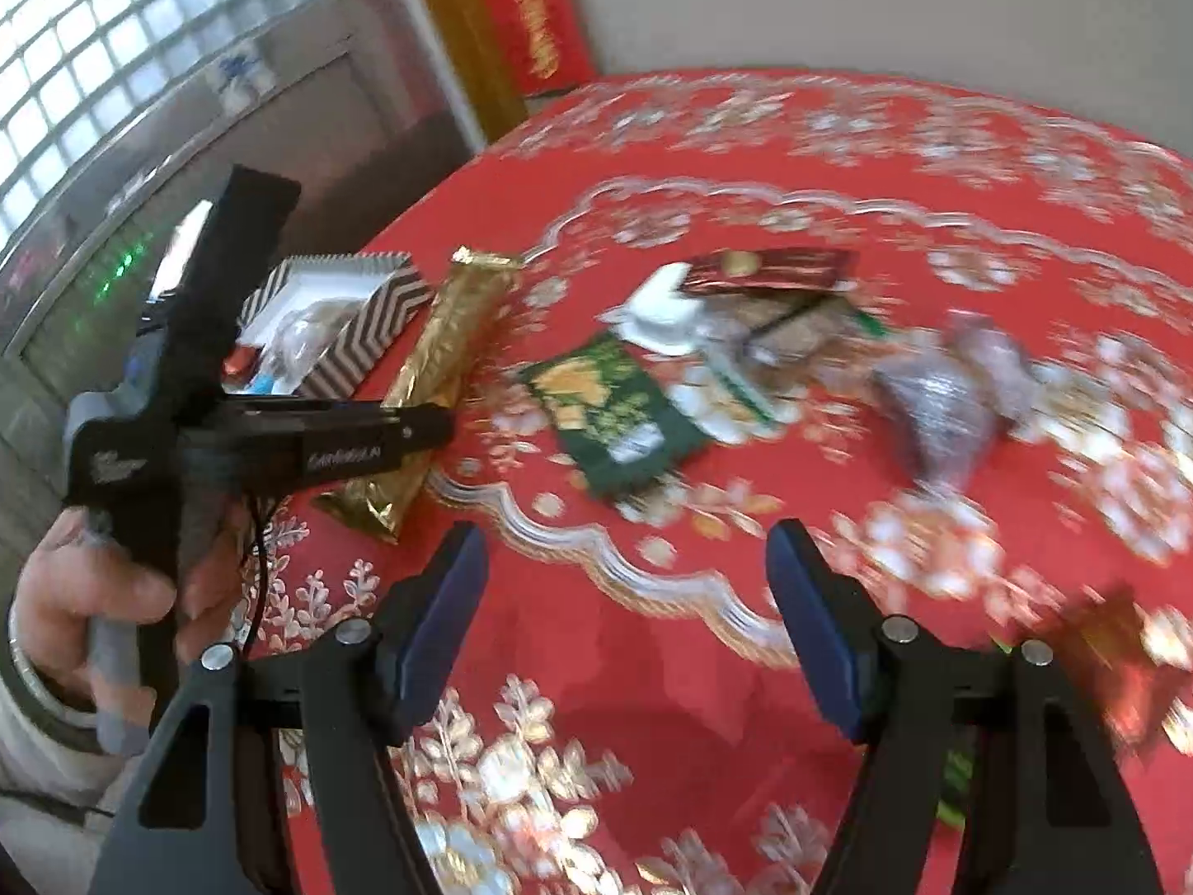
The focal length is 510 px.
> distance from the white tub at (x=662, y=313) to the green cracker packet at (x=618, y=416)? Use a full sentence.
The Euclidean distance from the white tub at (x=662, y=313) to the green cracker packet at (x=618, y=416) measures 59 mm.
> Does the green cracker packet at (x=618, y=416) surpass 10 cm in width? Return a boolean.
False
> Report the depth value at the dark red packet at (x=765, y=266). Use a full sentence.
From the viewpoint of this photo, the dark red packet at (x=765, y=266) is 220 mm away.
